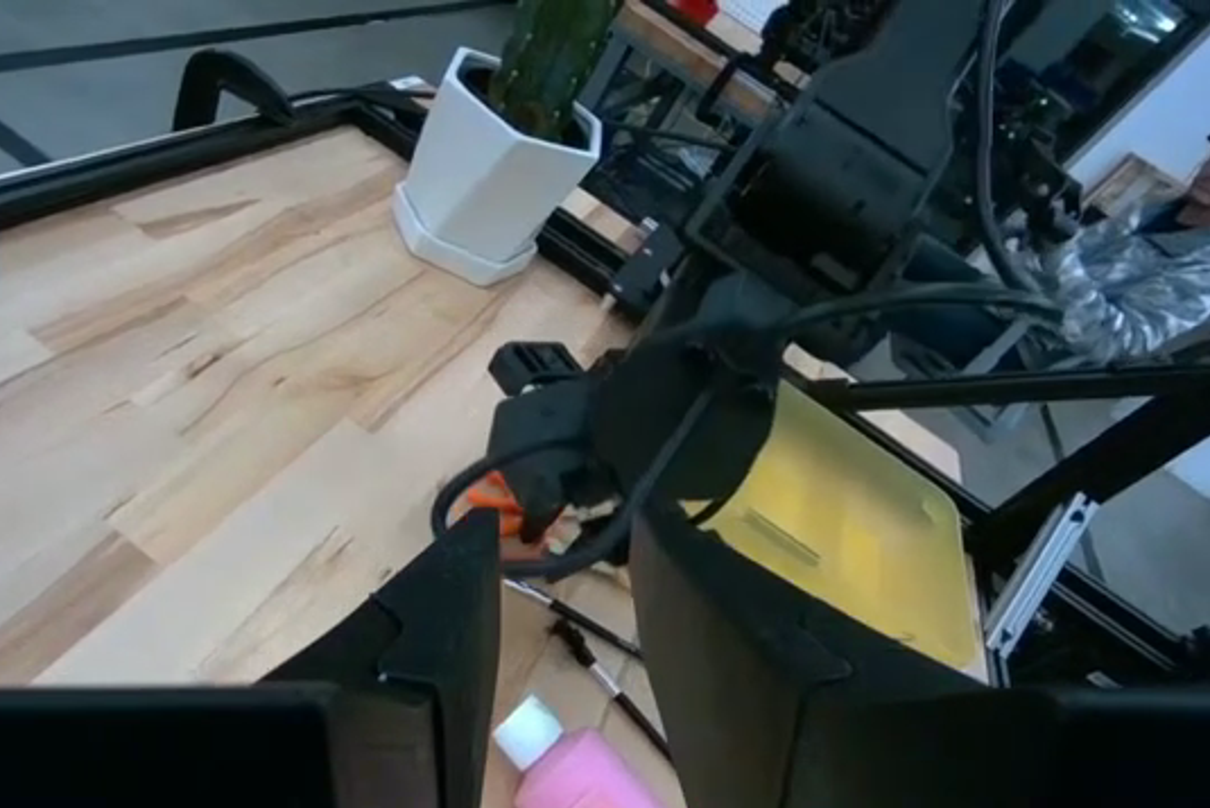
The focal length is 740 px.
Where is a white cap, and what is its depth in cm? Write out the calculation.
Location: (528, 734)
Edges: (506, 755), (551, 711)
Size in pixels = sqrt((551 - 506)**2 + (755 - 711)**2) = 63 px
True size ~ 2.8 cm
Depth = focal length * true size / size in pixels = 740 * 2.8 / 63 = 32.9 cm
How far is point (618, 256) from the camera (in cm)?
73.6
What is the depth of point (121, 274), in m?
0.454
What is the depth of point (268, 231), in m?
0.549
